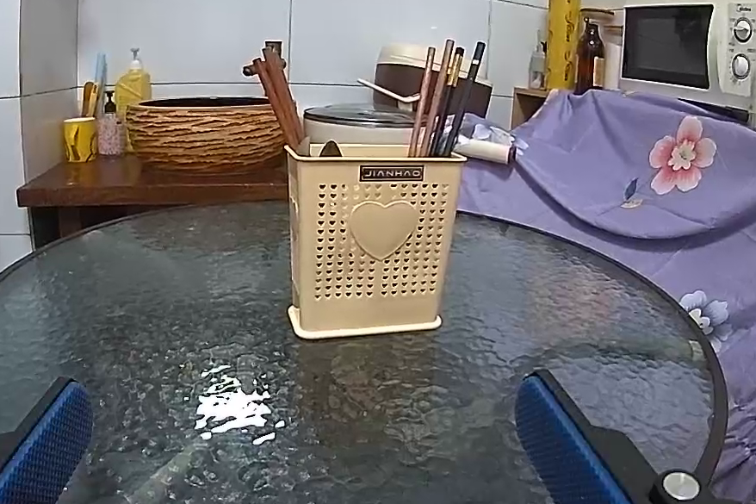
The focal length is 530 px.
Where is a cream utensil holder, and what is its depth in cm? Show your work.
Pixel: (374, 241)
Edges: (291, 241), (451, 239)
Size in the image = √((451 - 291)² + (241 - 239)²) = 160 px
True size ≈ 13.7 cm
Distance = focal length × true size / size in the image = 530 × 13.7 / 160 = 45.4 cm
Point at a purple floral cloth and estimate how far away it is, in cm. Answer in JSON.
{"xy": [737, 198], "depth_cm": 66.2}
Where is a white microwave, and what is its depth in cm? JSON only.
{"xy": [694, 47], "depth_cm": 86.1}
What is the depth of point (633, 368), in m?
0.387
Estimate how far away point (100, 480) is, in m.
0.268
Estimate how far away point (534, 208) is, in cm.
96.8
